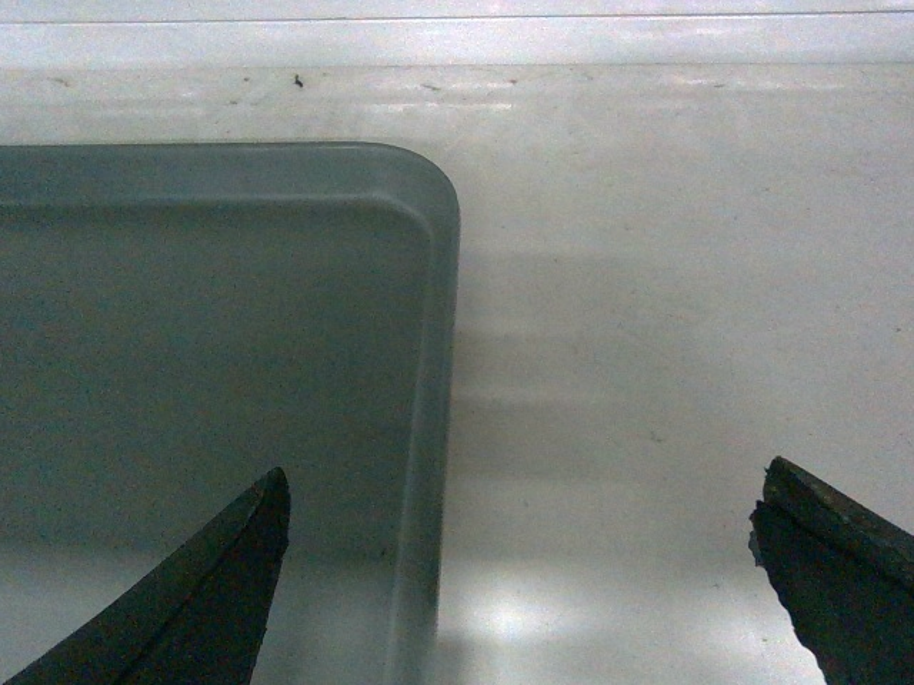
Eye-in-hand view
1. What's the depth to the tray at (226, 313)? (Unit: mm)
165 millimetres
2. need to line the fingers up with the tray at (226, 313), which way, left or right?
Left
